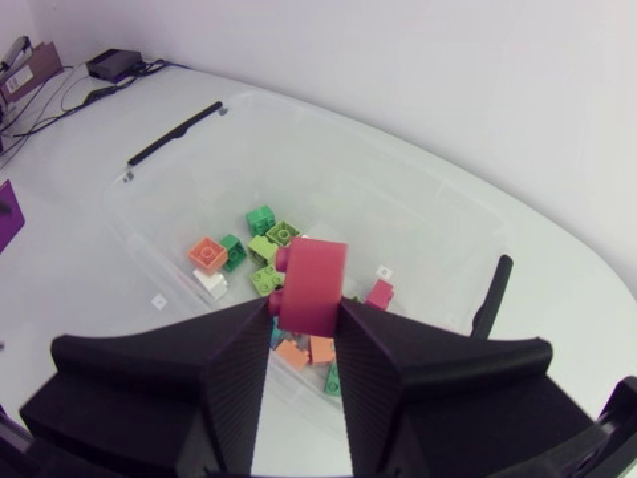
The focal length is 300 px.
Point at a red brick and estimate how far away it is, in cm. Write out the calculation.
Location: (312, 282)
Edge pixels: (299, 334), (313, 240)
Size in pixels = sqrt((313 - 299)**2 + (334 - 240)**2) = 95 px
Actual size ~ 3.1 cm
Distance from the camera = focal length * actual size / size in pixels = 300 * 3.1 / 95 = 9.8 cm
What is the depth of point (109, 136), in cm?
53.6
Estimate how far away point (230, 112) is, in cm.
28.5
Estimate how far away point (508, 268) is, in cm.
16.5
